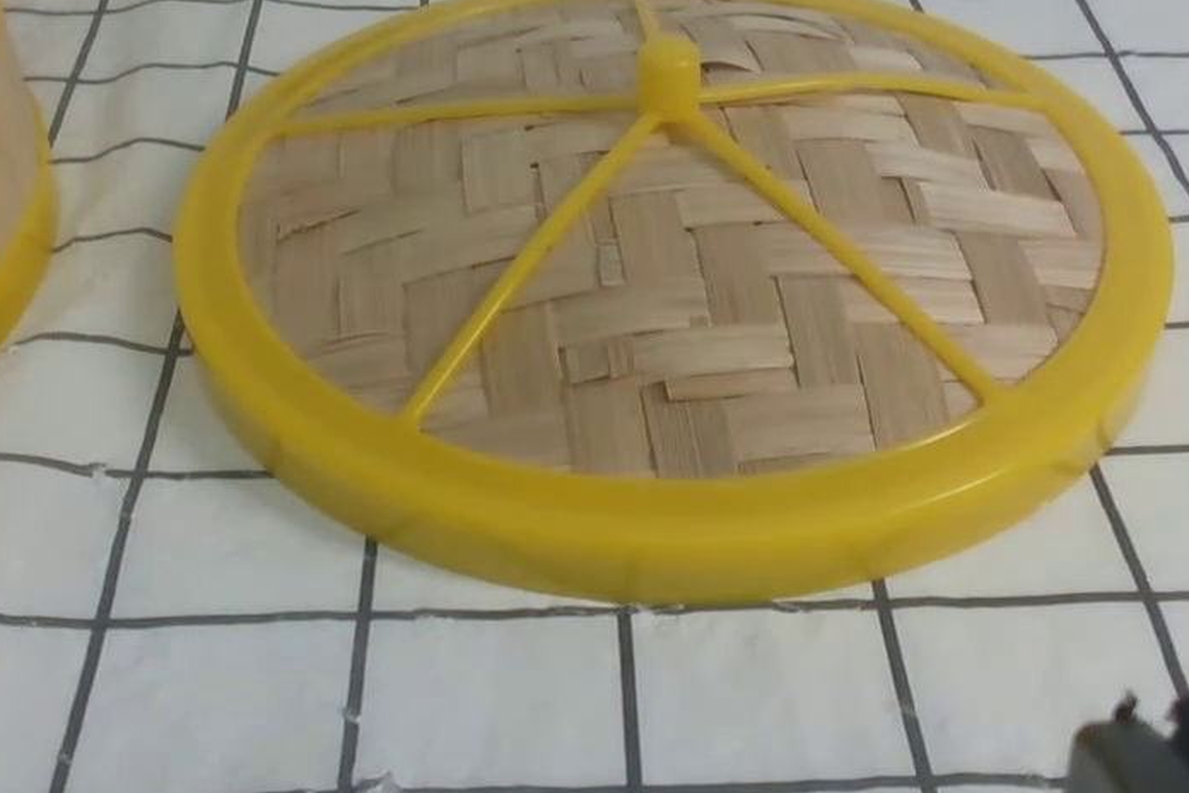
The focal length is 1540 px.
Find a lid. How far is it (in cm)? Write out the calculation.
Position in the image: (679, 267)
Opposite edges: (178, 288), (1172, 288)
Apparent size = 1172 − 178 = 994 px
Real size ≈ 20.9 cm
Depth = focal length × real size / apparent size = 1540 × 20.9 / 994 = 32.4 cm
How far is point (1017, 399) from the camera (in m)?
0.293
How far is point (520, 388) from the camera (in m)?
0.298
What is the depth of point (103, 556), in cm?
29.9
